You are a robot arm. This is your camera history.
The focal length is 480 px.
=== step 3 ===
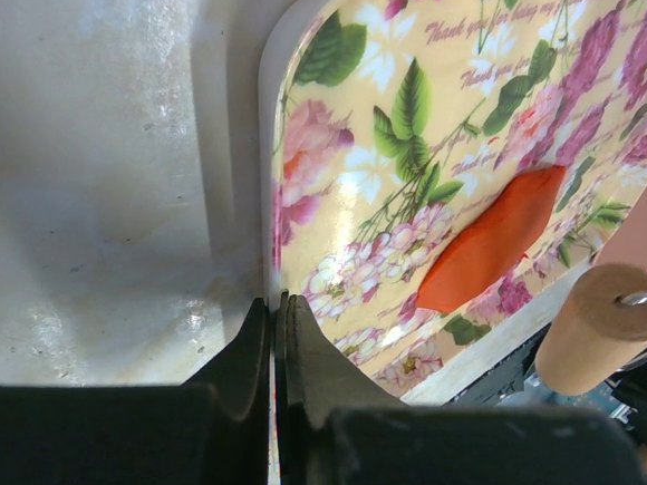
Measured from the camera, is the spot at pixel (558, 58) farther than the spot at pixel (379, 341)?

no

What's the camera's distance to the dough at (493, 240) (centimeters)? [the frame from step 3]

22.4 centimeters.

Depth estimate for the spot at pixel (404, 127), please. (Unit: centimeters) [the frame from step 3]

Depth: 14.2 centimeters.

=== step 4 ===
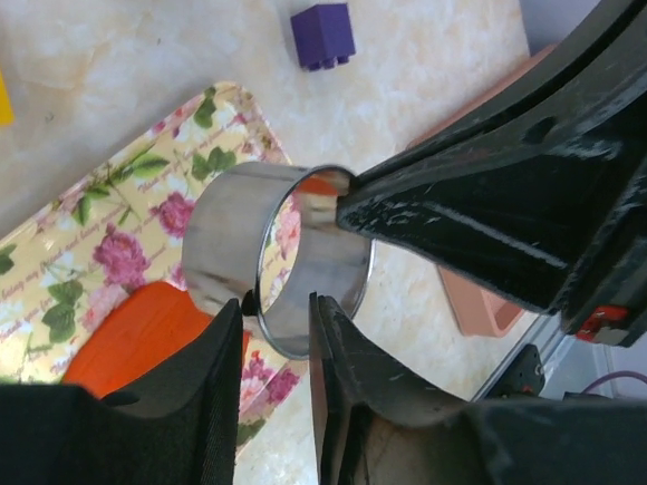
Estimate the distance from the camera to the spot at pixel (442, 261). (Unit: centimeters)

Around 16.9 centimeters.

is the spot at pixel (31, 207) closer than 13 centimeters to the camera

no

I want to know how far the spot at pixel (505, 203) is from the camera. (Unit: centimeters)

Roughly 15.1 centimeters from the viewpoint.

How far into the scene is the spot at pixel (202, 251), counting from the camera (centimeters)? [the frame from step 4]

Its depth is about 16.6 centimeters.

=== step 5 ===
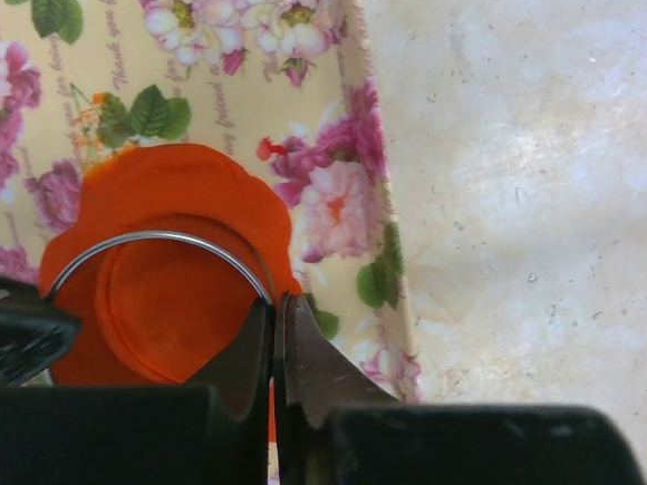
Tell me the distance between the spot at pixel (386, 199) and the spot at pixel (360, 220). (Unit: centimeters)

approx 1.1 centimeters

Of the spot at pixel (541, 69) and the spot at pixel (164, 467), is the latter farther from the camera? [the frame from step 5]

no

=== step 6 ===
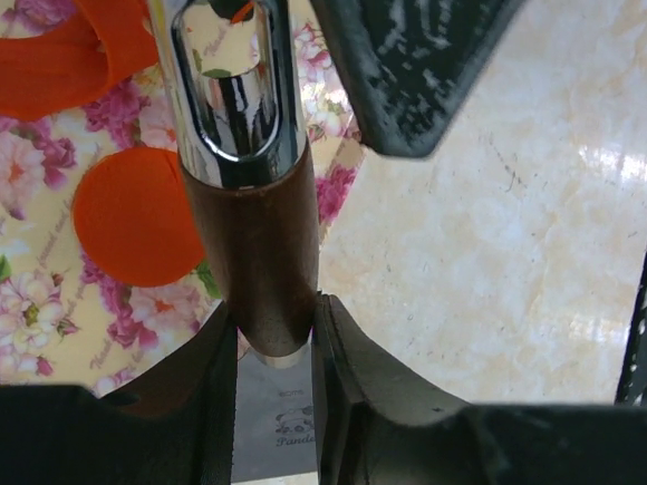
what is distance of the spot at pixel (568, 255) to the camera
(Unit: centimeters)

Approximately 27.9 centimeters.

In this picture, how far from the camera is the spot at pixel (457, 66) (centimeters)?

It's about 7.5 centimeters away.

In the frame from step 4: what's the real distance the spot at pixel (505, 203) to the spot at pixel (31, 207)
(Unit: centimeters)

Around 24.3 centimeters.

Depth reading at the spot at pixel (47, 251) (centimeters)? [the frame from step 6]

It's 20.9 centimeters away.

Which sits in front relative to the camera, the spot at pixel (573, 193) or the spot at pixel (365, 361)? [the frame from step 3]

The spot at pixel (365, 361) is the nearer one.

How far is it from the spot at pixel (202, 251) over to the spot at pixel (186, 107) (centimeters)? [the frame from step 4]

About 16.7 centimeters.

